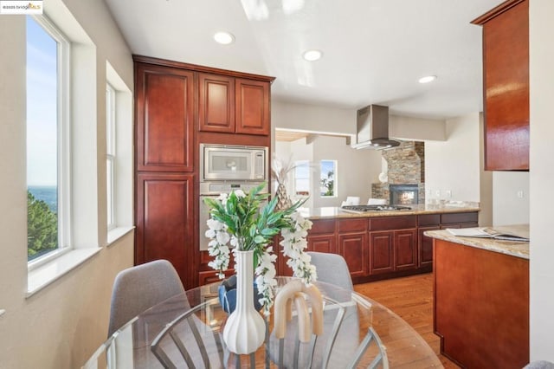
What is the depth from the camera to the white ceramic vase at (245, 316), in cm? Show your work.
Opposite edges: (252, 250), (237, 354)
True size across the view ≈ 37.7 cm
Apparent size = sqrt((252 - 237)^2 + (354 - 250)^2) = 105 px
Focal length ≈ 260 px
Distance = focal length * true size / apparent size = 260 * 37.7 / 105 = 93.4 cm
